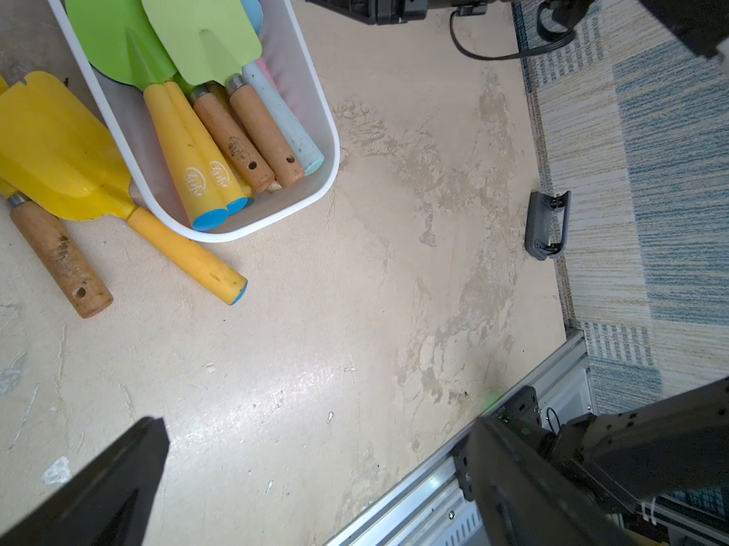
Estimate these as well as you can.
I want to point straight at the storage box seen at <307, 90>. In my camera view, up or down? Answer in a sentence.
The answer is up.
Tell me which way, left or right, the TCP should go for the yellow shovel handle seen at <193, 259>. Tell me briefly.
Easy: left.
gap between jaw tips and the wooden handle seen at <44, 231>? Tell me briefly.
Close to 0.220 meters.
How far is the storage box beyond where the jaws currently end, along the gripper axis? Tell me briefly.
About 0.243 meters, forward only.
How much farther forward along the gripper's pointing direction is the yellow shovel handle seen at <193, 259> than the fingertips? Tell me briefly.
About 0.160 meters along the axis.
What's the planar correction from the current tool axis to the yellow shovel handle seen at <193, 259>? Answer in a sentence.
You'd move 0.099 meters left and 0.030 meters down.
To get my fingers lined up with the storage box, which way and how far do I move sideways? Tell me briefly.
Probably 0.010 meters left.
